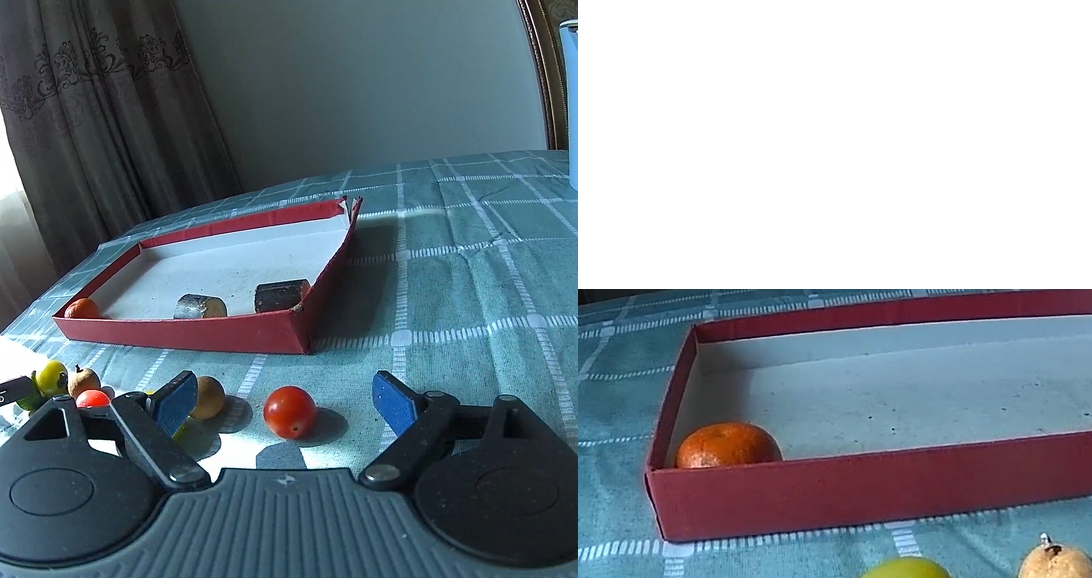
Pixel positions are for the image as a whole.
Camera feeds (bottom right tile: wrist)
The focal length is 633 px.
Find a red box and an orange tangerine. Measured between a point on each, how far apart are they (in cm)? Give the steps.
Red box: at (974, 481), depth ≈ 23.4 cm
Orange tangerine: at (729, 447), depth ≈ 24.7 cm
Offset in the image plane ≈ 9.5 cm
Depth offset = 24.7 - 23.4 = 1.3 cm
Straight-line distance = √(offset in the image plane² + depth offset²) = √(9.5² + 1.3²) = 9.6 cm
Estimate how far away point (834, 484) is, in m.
0.234
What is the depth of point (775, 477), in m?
0.233
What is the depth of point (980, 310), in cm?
39.0
